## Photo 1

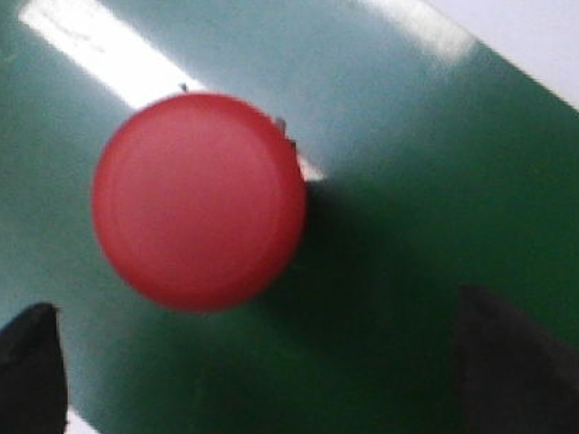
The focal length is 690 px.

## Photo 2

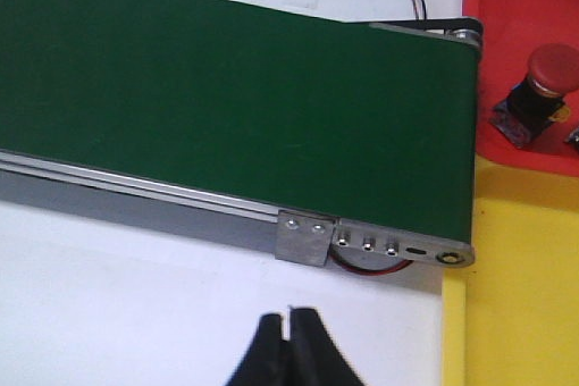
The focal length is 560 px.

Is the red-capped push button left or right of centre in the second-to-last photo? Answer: Left
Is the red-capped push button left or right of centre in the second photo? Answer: Right
